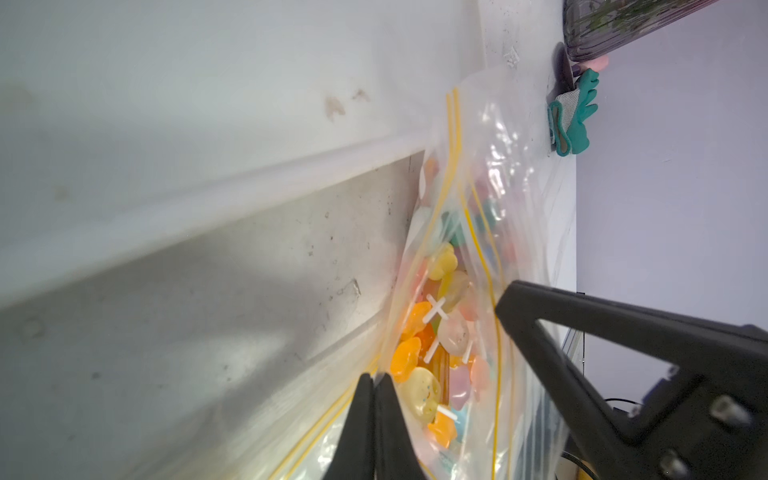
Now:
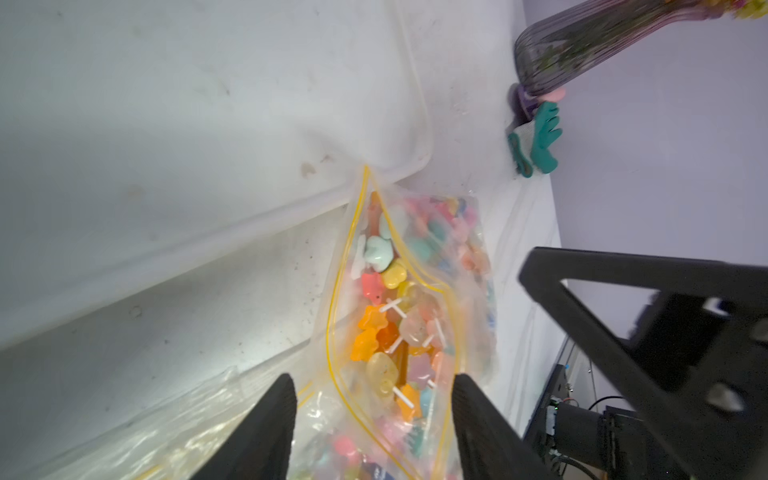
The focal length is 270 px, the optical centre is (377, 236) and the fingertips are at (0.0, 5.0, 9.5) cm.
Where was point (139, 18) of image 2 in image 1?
out of view
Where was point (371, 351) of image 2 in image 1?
[412, 365]
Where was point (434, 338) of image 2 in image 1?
[473, 345]
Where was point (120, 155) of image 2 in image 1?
out of view
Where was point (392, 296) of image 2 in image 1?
[433, 292]
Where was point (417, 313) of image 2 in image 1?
[459, 314]
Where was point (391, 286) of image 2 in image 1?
[434, 277]
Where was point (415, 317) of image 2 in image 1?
[456, 319]
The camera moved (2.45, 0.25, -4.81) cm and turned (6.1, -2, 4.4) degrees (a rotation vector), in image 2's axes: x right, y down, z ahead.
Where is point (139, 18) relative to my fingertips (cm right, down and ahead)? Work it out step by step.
Match in image 1: out of view, so can't triangulate
Estimated depth ≈ 10.8 cm
Right of the camera ≈ -9.6 cm
Down from the camera ≈ -8.2 cm
From the fingertips = (right, down, depth) − fingertips = (-9.6, -8.2, 10.8) − (0.0, 5.0, 9.5) = (-9.6, -13.2, 1.3) cm
If I closed now, would that point be between the fingertips? no
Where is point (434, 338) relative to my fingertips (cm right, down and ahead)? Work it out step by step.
Match in image 1: (473, 345)
Lens distortion: small
With the camera's turn undone = (473, 345) rotated by (-6.1, 2, -4.4) degrees = (499, 373)
Disparity in x = 499 − 434 = 65 px
Pixels from centre = 499 − 377 = 122 px
Depth = (focal length × move right − pixels from centre × move ahead) / disparity = (270 × 2.45 − 122 × (-4.81)) / 65 = (661.5 − (-586.82)) / 65 = 1248.32 / 65 = 19.2 cm
Right of the camera ≈ 4.1 cm
Down from the camera ≈ 6.8 cm
From the fingertips = (right, down, depth) − fingertips = (4.1, 6.8, 19.2) − (0.0, 5.0, 9.5) = (4.1, 1.8, 9.7) cm
If I closed now, would that point be between the fingertips? no
